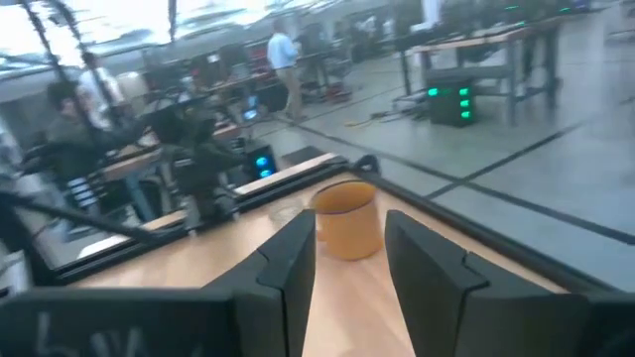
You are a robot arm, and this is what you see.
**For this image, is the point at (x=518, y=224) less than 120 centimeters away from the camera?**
nope

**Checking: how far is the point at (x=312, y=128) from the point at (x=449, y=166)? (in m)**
Around 2.367 meters, point to point.

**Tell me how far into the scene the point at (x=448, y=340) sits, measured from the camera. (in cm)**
Approximately 6.7 centimeters.

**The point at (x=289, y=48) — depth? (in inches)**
Somewhere near 191.5 inches.

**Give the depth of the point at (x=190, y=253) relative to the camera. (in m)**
The point at (x=190, y=253) sits about 0.674 meters away.

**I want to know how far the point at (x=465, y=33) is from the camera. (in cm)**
Somewhere near 376.0 centimeters.

